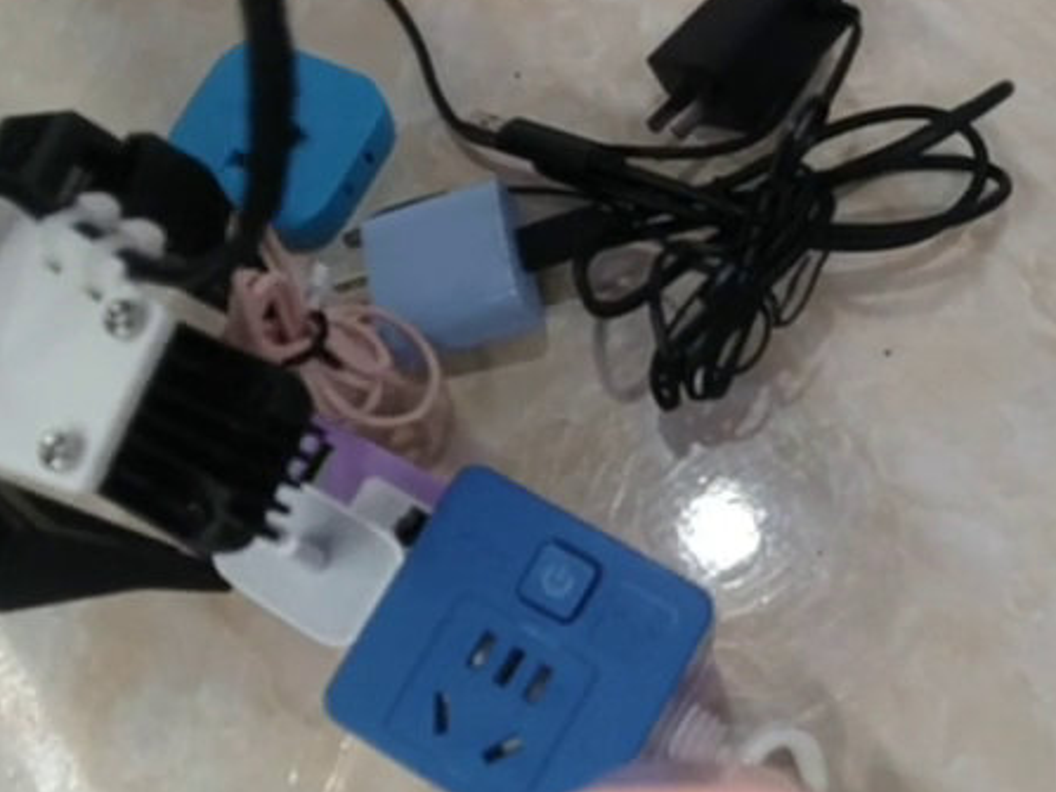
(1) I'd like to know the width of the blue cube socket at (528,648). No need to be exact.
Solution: My estimate is 2 inches.
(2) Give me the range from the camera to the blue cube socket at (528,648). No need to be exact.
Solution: I'd estimate 9 inches.
